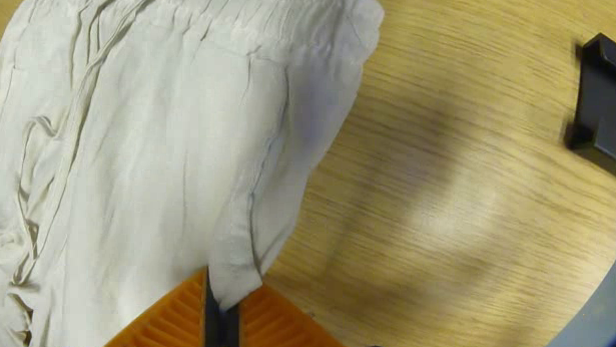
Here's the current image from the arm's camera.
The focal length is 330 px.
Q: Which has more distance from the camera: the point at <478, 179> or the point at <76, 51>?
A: point at <76, 51>
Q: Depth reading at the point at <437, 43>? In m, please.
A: 0.119
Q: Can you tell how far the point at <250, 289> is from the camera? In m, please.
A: 0.119
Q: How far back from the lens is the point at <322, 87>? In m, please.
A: 0.127
